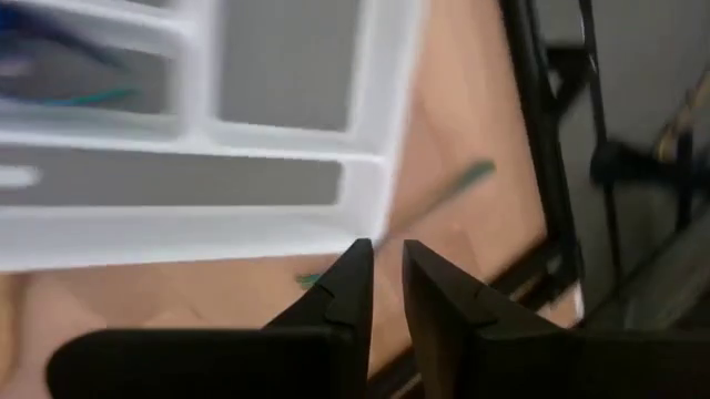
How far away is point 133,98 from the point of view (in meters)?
0.217

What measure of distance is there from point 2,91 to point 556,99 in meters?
0.433

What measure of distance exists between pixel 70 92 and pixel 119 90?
24 millimetres

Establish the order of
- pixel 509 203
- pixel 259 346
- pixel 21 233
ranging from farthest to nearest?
pixel 509 203, pixel 21 233, pixel 259 346

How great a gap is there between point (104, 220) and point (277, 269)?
13.1 centimetres

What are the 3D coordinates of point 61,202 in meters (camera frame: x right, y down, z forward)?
(-0.184, 0.002, 0.222)

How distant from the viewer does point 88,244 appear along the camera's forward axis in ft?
0.666

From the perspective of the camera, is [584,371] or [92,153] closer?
[584,371]

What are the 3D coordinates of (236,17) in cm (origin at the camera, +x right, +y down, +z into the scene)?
(-7.7, -11.8, 23.1)

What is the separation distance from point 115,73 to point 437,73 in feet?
0.787

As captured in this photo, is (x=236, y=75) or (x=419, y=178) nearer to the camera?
(x=236, y=75)

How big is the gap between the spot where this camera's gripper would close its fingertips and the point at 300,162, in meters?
0.186

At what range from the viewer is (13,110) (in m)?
0.185

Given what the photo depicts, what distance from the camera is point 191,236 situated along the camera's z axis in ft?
0.773

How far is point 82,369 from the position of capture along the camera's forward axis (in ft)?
0.107

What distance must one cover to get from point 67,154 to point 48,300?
0.100m

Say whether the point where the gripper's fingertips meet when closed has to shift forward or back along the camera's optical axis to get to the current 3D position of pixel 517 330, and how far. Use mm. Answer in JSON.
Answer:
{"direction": "back", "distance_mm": 53}

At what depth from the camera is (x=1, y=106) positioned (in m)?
0.183

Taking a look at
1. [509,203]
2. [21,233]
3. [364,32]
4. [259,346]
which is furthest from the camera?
[509,203]

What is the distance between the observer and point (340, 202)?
300 mm

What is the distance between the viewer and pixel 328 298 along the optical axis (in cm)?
6.7

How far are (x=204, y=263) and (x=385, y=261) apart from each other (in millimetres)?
166

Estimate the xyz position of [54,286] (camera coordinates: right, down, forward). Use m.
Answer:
(-0.198, 0.058, 0.234)

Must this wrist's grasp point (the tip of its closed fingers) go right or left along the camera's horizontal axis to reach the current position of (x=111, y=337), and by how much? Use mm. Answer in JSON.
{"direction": "left", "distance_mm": 33}

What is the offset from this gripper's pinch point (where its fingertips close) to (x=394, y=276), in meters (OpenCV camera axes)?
(0.030, 0.060, 0.254)

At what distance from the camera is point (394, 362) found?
0.398 meters

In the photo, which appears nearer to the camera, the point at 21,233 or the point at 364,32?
the point at 21,233
